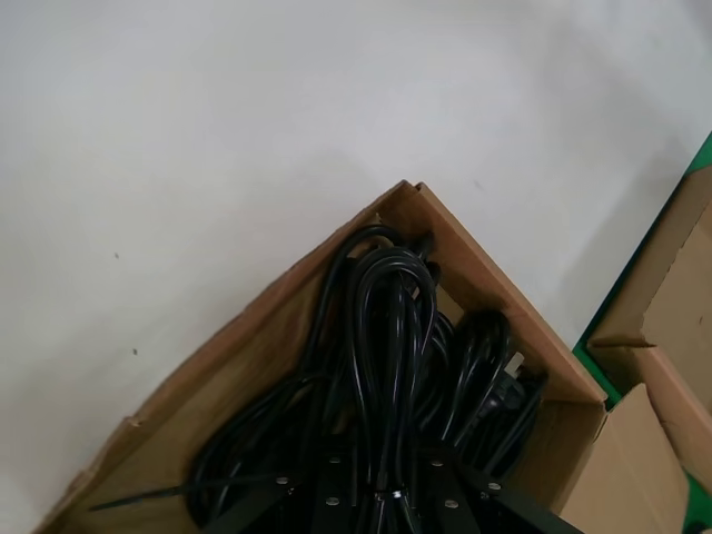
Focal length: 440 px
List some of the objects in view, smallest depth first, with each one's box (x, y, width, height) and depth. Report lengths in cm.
1. brown cardboard box: [38, 182, 648, 352]; 21.9 cm
2. brown cardboard box: [561, 385, 128, 149]; 29.0 cm
3. brown cardboard box: [590, 167, 122, 245]; 37.8 cm

